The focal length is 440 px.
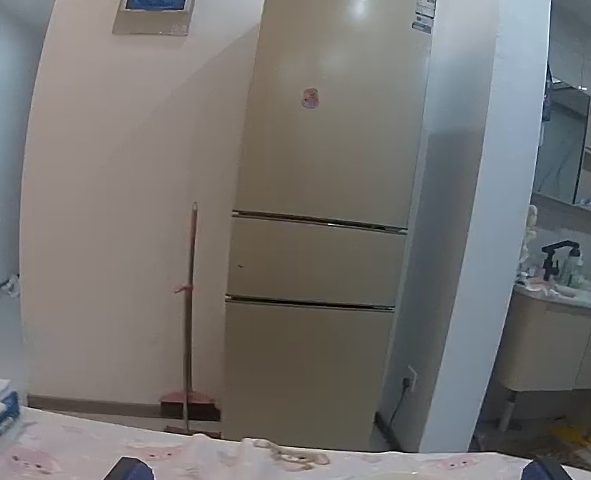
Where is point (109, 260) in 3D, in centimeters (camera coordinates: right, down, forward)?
(-74.4, 5.4, 165.4)

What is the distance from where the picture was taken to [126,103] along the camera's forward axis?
160.7 centimetres

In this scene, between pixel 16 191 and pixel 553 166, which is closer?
pixel 553 166

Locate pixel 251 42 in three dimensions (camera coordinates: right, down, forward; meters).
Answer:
(-0.186, -0.803, 1.642)

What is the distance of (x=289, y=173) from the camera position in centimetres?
124.4

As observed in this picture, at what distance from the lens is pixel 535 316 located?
4.894 feet

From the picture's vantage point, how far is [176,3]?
1579mm

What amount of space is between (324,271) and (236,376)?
41.6 centimetres

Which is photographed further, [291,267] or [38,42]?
[38,42]

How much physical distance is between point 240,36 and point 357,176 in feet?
2.776

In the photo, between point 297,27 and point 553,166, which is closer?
point 297,27

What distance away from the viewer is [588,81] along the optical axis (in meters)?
1.868

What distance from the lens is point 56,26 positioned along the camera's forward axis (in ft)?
4.988

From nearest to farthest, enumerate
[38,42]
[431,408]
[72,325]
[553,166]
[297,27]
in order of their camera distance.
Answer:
[297,27]
[431,408]
[72,325]
[553,166]
[38,42]

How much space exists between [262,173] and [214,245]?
39.5 centimetres

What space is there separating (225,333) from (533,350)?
1178mm

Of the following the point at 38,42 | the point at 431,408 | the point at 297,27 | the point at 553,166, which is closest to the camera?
the point at 297,27

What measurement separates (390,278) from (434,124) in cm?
82.1

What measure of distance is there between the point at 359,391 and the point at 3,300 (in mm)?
3221

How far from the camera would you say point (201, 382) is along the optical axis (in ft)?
5.163

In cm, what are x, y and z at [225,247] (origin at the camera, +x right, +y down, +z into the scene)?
(-24.2, 2.2, 151.2)

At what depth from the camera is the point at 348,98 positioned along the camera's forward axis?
1234 millimetres

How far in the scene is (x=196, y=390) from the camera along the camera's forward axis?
1.580 meters
